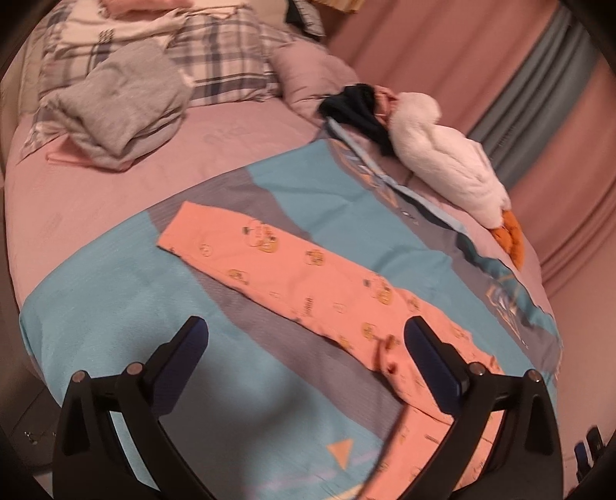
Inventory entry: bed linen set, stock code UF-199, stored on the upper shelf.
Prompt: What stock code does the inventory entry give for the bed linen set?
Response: The stock code is UF-199.

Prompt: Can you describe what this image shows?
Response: A gripper is held over a bed where an orange garment with a small printed pattern lies spread across a blue and grey blanket, with bundled fabric, pillows and curtains behind it.

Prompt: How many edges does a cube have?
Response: Twelve edges

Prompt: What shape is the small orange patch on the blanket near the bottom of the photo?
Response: Roughly a triangle

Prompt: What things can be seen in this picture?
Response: A bed with pillows, a striped blanket, a patterned orange garment, some bundled clothes or fabric, curtains and two gripper fingers are in view.

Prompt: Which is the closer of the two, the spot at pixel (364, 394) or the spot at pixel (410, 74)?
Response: the spot at pixel (364, 394)

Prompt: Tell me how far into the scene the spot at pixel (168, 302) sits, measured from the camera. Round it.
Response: approximately 19cm

